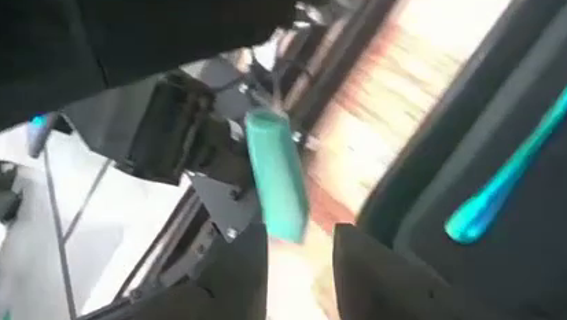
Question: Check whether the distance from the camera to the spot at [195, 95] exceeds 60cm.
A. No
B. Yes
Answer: A. No

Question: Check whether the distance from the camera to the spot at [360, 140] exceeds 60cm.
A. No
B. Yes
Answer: A. No

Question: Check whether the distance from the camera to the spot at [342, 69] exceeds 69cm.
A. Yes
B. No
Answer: B. No

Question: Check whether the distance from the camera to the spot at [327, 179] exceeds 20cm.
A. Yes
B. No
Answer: A. Yes

